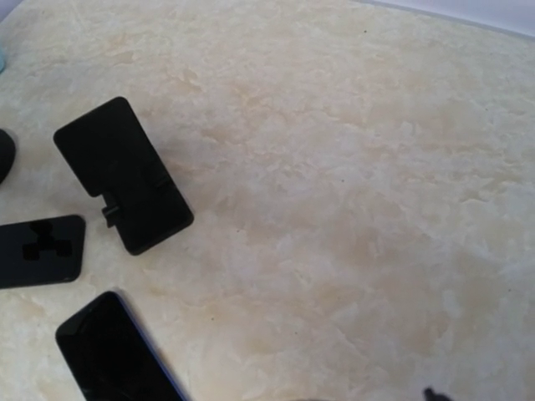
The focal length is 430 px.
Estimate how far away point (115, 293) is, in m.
0.36
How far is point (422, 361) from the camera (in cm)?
30.9
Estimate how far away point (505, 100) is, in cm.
42.8
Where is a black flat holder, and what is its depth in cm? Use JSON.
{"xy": [121, 175], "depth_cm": 35.5}
